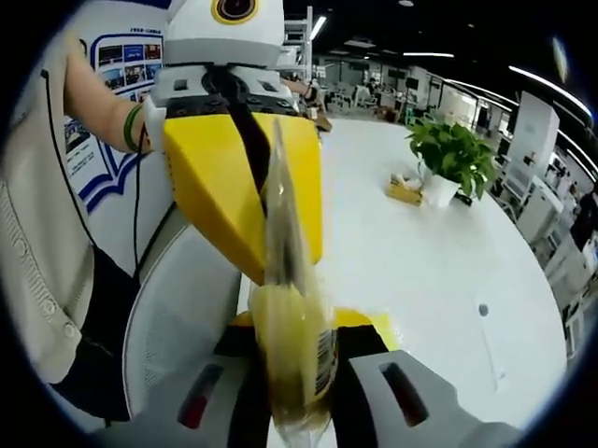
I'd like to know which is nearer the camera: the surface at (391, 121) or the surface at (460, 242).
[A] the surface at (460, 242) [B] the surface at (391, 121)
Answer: A
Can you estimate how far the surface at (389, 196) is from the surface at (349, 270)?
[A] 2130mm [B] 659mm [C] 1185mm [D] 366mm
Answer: D
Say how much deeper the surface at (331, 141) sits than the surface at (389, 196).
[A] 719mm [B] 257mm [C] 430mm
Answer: C
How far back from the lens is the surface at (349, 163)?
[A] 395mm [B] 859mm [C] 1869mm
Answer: B
